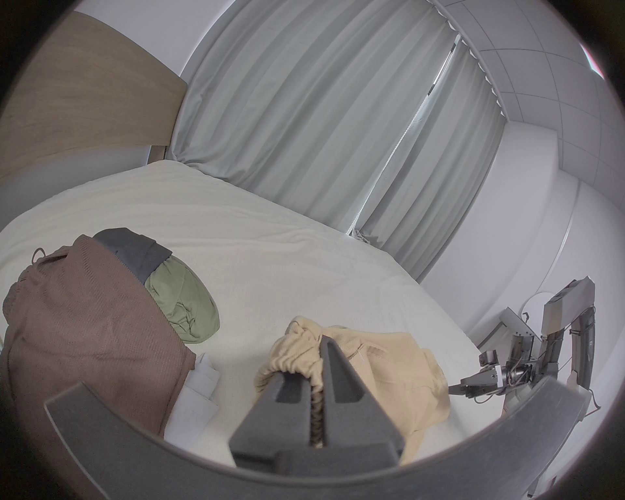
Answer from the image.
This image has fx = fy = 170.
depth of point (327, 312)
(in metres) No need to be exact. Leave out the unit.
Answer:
0.40
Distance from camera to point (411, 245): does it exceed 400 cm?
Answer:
no
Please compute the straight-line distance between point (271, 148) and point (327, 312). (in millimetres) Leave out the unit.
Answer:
1025
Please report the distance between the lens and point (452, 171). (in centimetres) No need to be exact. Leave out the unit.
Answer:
128
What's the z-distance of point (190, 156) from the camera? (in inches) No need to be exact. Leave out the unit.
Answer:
32
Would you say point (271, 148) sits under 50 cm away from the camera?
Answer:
no
